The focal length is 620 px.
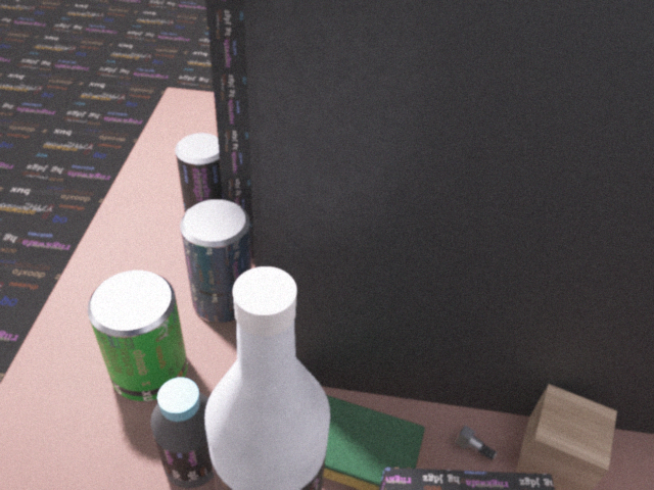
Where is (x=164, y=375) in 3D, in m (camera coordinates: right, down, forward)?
(-0.149, 0.119, 0.564)

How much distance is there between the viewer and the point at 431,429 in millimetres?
581

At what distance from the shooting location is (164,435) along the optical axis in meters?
0.47

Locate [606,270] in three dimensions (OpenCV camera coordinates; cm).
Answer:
(20.4, 1.8, 44.9)

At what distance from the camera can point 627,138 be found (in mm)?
372

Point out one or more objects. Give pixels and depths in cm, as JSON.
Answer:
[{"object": "cube", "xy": [568, 440], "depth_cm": 51.4}, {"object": "sponge", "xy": [368, 444], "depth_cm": 54.0}, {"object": "can", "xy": [138, 333], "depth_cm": 51.0}, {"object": "bottle", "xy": [182, 434], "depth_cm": 47.3}]

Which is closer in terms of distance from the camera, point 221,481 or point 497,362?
point 221,481

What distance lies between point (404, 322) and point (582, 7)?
11.14 inches

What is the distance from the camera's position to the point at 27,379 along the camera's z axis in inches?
23.43

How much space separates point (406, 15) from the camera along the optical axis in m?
0.34

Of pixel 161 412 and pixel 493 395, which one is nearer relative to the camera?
pixel 161 412

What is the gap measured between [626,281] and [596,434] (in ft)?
0.49

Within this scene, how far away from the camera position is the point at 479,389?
575 mm

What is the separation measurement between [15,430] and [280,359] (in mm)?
370

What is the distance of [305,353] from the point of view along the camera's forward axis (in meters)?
0.57

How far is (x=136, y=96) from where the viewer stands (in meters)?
2.66

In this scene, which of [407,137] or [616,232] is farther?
[616,232]

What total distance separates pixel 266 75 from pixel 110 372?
0.33 m
